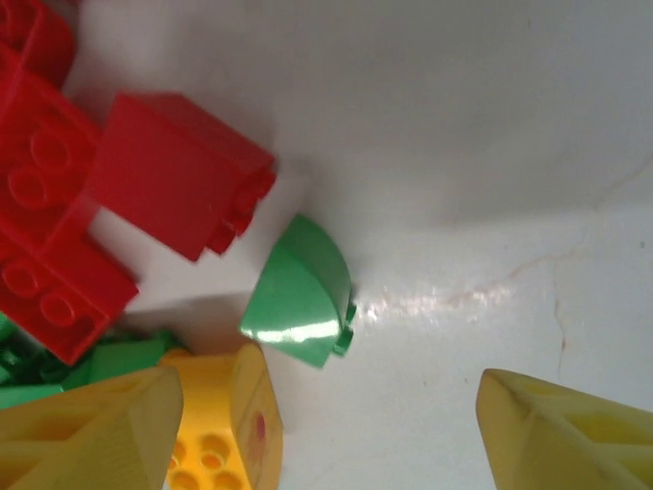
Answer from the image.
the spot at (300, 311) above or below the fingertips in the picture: above
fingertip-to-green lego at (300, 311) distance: 0.027 m
